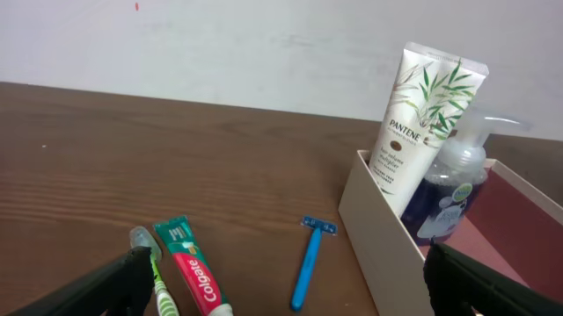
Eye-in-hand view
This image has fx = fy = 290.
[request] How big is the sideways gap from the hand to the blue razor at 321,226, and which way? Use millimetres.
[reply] 44mm to the right
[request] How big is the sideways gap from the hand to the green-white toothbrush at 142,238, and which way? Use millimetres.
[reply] 130mm to the left
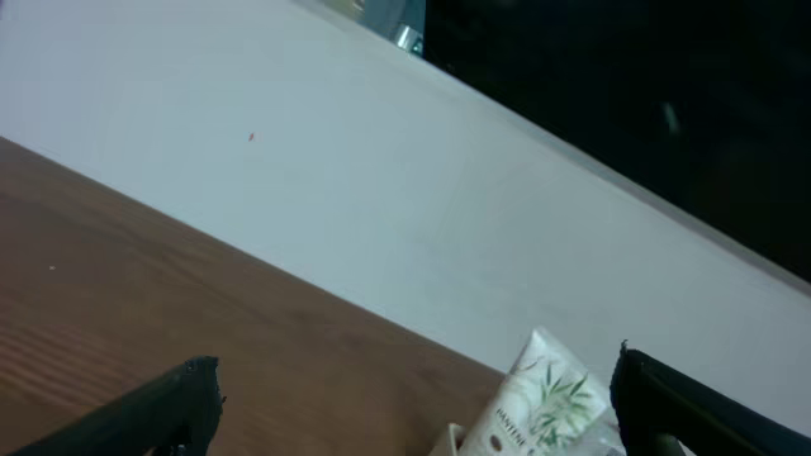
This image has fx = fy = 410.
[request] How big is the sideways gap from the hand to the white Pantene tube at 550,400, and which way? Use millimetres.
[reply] 101mm to the right
